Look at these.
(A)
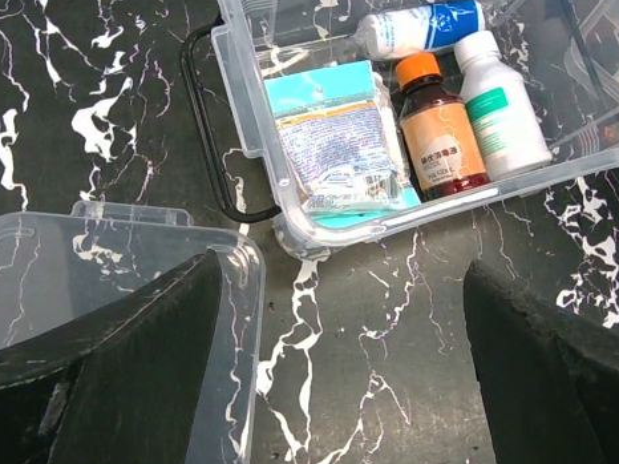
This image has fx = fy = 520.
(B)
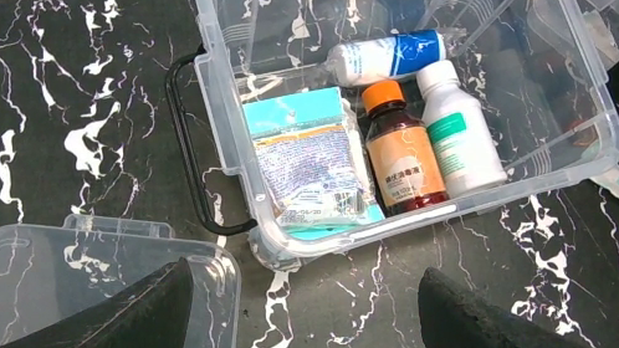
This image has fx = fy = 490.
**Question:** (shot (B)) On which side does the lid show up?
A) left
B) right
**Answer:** B

